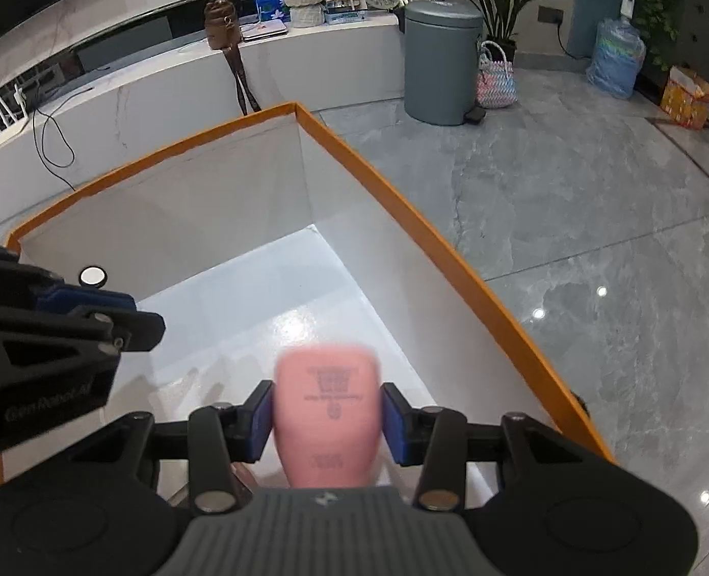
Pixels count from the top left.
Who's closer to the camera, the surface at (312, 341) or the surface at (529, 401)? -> The surface at (529, 401)
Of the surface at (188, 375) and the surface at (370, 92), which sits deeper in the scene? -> The surface at (370, 92)
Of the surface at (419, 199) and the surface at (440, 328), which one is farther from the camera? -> The surface at (419, 199)
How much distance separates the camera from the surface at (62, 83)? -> 100.5cm
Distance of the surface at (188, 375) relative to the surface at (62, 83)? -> 153.4cm
